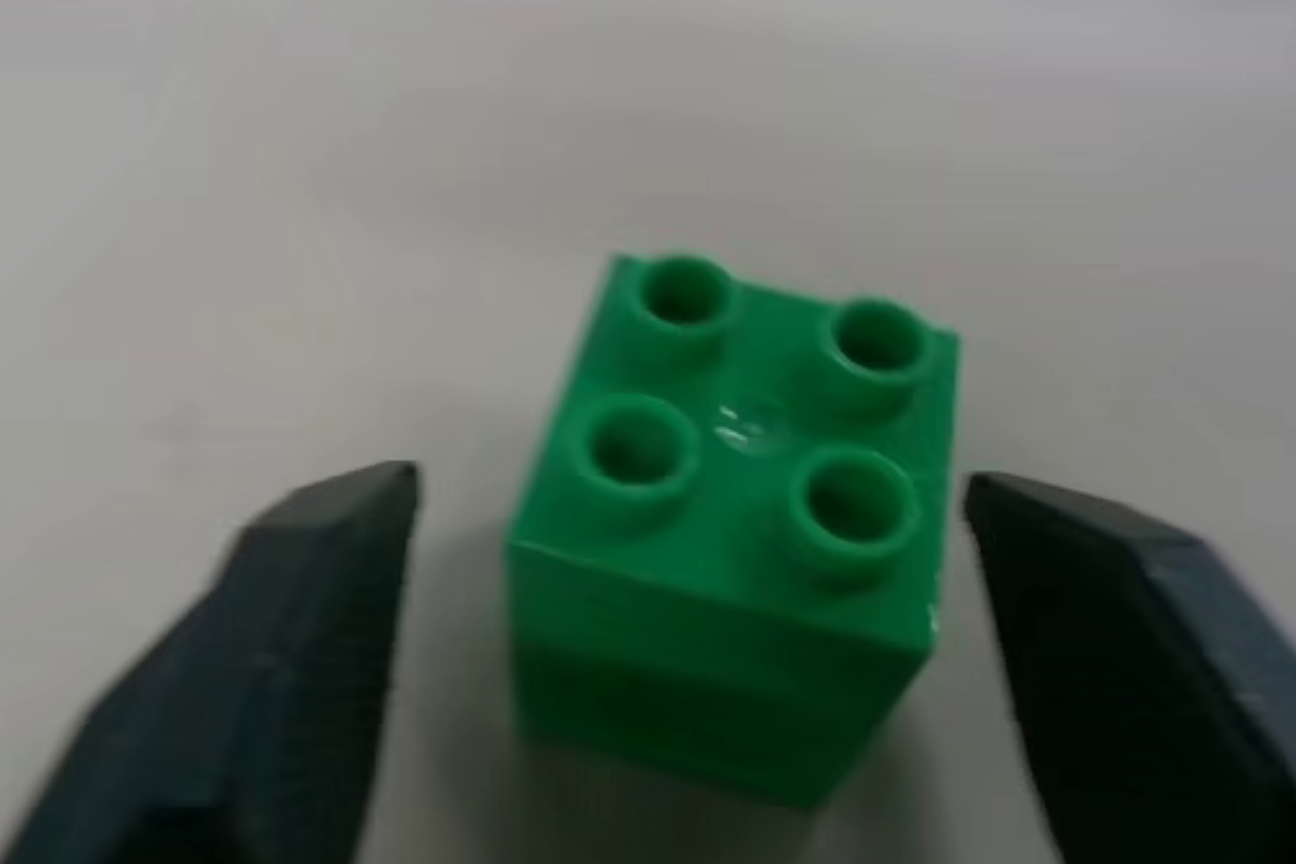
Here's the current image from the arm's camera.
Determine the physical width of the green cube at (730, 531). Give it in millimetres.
I'd say 33 millimetres.
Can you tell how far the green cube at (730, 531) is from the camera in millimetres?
About 81 millimetres from the camera.
